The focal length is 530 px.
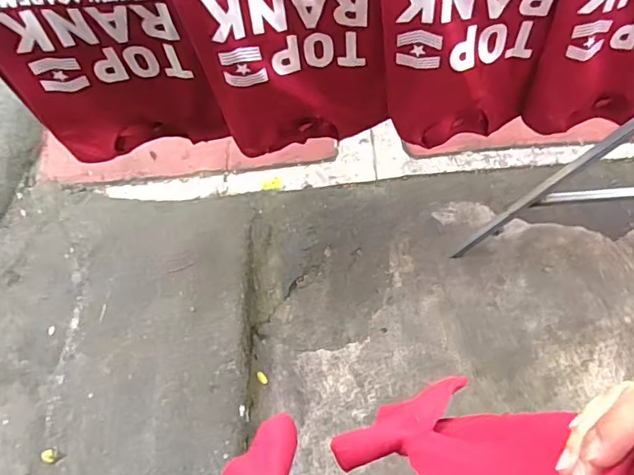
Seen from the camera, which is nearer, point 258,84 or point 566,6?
point 566,6

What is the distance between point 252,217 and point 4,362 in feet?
1.967

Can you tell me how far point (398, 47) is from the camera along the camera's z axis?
76.9 centimetres

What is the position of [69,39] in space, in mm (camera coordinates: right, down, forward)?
(-352, -286, 788)

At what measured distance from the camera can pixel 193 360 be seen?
46.08 inches

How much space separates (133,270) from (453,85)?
2.778 ft

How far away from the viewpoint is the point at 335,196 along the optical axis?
1344 mm

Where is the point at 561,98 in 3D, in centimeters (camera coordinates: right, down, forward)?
(41.4, -23.6, 85.1)

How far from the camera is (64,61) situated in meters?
0.820

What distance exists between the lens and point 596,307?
1.163 meters

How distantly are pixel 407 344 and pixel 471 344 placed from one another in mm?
144

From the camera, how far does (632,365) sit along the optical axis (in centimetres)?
110.7

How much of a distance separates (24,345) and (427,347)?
0.875 metres

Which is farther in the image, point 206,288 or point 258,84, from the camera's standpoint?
point 206,288

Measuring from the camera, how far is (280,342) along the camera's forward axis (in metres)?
1.229

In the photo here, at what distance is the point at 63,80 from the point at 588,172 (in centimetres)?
115.9

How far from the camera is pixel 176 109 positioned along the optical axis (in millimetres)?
924

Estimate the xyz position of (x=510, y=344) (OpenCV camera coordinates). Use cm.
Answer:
(43.2, 23.9, 116.5)

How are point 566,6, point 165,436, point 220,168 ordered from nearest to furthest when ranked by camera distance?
1. point 566,6
2. point 165,436
3. point 220,168

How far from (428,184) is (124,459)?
2.894 ft

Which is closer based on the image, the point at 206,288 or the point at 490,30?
the point at 490,30

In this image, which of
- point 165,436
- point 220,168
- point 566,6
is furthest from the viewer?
point 220,168

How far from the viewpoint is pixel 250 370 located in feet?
3.931
